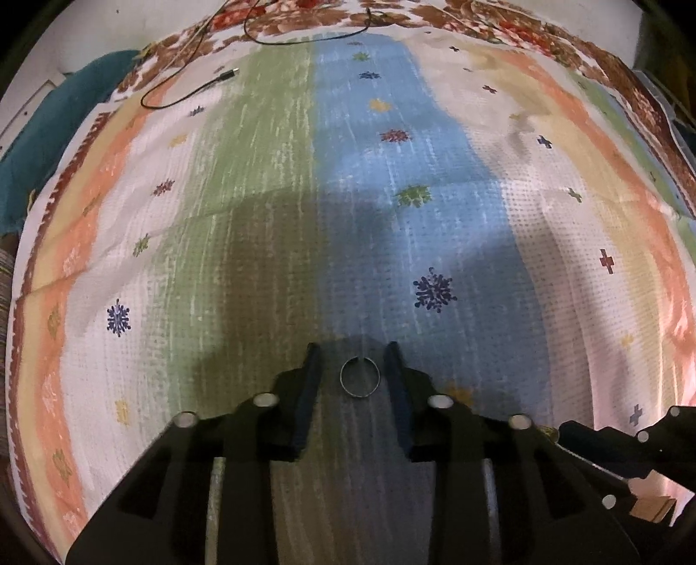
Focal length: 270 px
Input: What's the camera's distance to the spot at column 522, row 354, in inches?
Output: 4.5 in
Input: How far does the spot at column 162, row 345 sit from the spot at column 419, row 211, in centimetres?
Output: 16.2 cm
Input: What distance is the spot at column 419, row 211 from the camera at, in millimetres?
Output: 144 mm
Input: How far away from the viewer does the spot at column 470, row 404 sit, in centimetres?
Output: 11.0 cm
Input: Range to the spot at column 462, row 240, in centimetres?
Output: 13.7 cm
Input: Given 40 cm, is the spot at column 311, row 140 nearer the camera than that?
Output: yes
